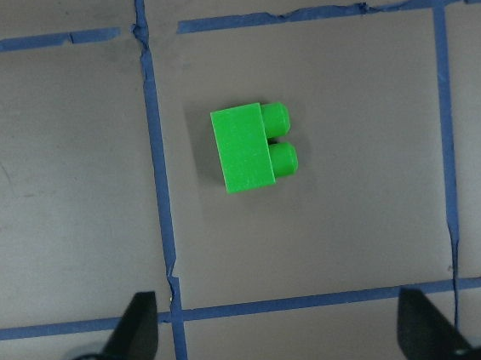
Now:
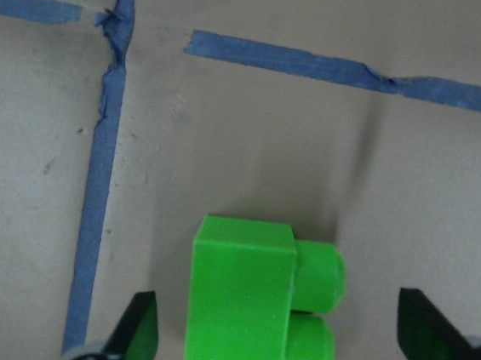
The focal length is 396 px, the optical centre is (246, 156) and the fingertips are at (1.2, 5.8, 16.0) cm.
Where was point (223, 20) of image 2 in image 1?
[191, 12]
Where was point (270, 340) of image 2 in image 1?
[260, 148]
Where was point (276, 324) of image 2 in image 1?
[261, 140]
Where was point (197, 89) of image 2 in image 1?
[189, 50]
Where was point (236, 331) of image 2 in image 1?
[244, 150]
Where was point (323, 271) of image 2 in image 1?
[275, 112]
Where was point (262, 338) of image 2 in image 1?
[257, 148]
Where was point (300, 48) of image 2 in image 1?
[232, 14]
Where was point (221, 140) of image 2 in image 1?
[209, 71]
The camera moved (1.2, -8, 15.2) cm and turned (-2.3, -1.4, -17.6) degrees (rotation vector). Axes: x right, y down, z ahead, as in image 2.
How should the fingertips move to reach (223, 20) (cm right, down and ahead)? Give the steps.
Same point in image 1: (191, 12)
Lens distortion: small, but there's too little parallax to triangulate reliably
Depth by eye ~ 16.1 cm
Right of the camera = (x - centre x) * depth / focal length = (223 - 246) * 16.1 / 396 = -0.9 cm
Down from the camera = (y - centre y) * depth / focal length = (20 - 156) * 16.1 / 396 = -5.5 cm
From the fingertips = (right, down, depth) - fingertips = (-0.9, -5.5, 16.1) - (1.2, 5.8, 16.0) = (-2.1, -11.3, 0.1) cm
Between the fingers? no
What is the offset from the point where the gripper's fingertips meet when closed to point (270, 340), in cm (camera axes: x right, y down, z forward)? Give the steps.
Same point in image 1: (260, 148)
Lens distortion: small
With the camera's turn undone = (260, 148) rotated by (2.3, 1.4, 17.6) degrees = (274, 138)
Disparity in y = 138 - 340 = -202 px
Pixels from centre = 138 - 156 = -18 px
Depth = (focal length * move down - pixels from centre * move ahead) / disparity = (396 * (-8) - (-18) * 15.2) / (-202) = (-3168 - (-273.6)) / (-202) = -2894.4 / (-202) = 14.3 cm
Right of the camera = (x - centre x) * depth / focal length = (270 - 246) * 14.3 / 396 = 0.9 cm
Down from the camera = (y - centre y) * depth / focal length = (340 - 156) * 14.3 / 396 = 6.6 cm
From the fingertips = (right, down, depth) - fingertips = (0.9, 6.6, 14.3) - (1.2, 5.8, 16.0) = (-0.3, 0.8, -1.7) cm
Between the fingers? yes
